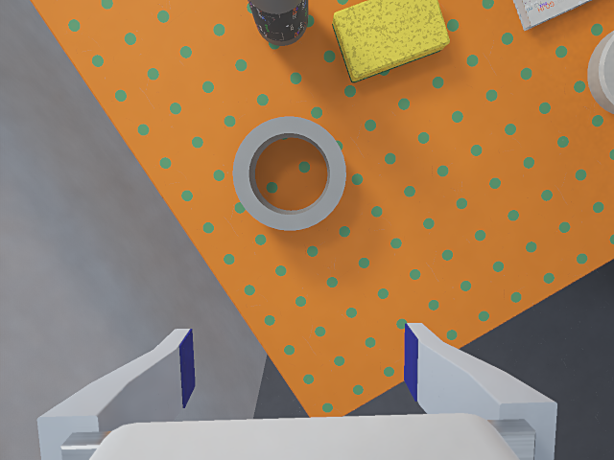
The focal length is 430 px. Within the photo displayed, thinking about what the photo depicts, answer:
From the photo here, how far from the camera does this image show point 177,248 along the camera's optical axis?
2.429 ft

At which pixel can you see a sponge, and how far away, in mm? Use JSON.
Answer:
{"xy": [388, 34], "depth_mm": 402}

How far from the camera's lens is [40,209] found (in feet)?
1.48

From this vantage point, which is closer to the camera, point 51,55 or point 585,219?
point 585,219

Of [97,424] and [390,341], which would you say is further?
[390,341]

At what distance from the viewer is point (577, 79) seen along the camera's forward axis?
434 mm

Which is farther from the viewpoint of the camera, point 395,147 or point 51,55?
point 51,55

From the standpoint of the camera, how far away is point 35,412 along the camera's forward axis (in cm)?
31.0

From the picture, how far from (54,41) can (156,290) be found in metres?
0.52

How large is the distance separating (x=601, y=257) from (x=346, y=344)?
0.949 ft

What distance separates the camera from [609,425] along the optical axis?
3.848ft

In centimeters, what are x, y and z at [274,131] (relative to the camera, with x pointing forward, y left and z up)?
(39.4, 3.0, 9.1)

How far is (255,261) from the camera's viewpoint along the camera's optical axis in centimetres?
45.8

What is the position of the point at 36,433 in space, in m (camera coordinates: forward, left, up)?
(0.302, 0.191, -0.144)

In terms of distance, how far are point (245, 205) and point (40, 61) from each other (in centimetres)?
50.3

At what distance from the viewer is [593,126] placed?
44.1 centimetres

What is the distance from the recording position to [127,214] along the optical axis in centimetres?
63.7

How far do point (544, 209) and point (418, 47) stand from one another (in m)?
0.21
